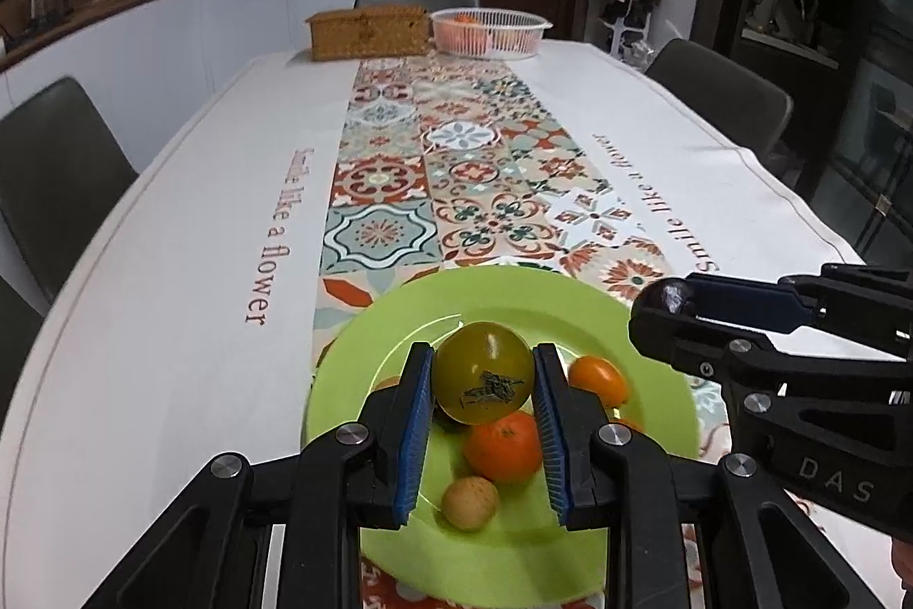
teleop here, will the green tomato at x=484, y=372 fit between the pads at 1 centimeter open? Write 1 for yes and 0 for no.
0
